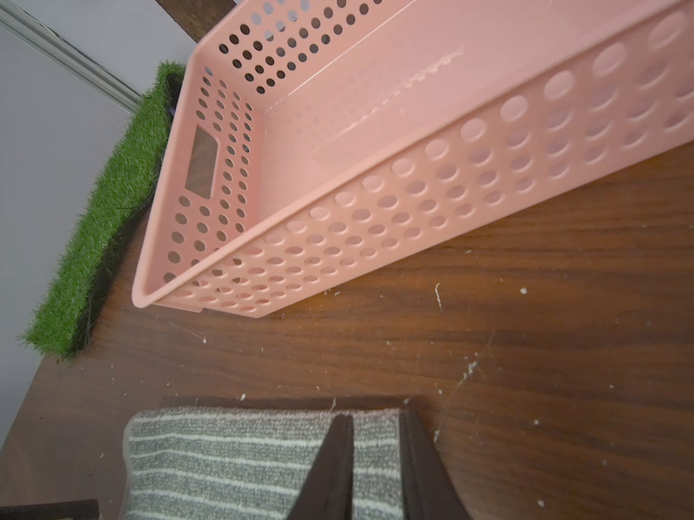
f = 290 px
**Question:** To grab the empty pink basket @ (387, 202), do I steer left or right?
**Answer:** My answer: right.

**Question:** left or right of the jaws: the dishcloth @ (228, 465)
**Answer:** Left, judging by the image.

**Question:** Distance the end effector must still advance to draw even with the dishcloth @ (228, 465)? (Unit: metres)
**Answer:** Something like 0.056 m.

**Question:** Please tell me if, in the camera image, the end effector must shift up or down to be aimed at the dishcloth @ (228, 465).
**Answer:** Down, in its own frame.

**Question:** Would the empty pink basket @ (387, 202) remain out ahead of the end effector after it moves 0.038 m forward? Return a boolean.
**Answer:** true

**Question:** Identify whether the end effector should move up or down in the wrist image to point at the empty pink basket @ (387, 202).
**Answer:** Move up in the image.

